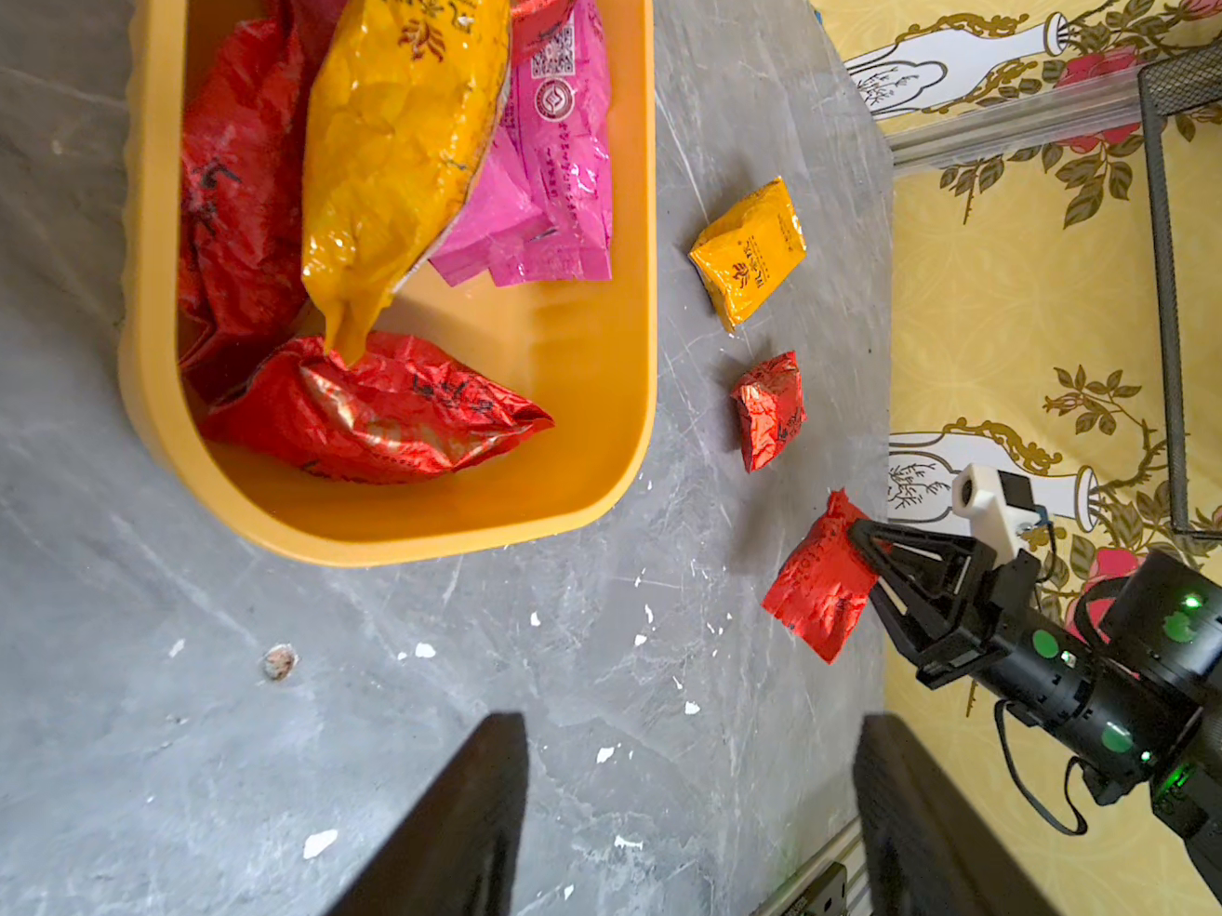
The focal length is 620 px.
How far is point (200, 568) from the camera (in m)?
0.180
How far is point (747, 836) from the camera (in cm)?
43.2
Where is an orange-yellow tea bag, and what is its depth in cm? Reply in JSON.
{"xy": [401, 120], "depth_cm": 14.5}
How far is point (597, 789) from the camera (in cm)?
31.1
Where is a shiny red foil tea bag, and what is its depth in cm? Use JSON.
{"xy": [407, 418], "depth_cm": 18.5}
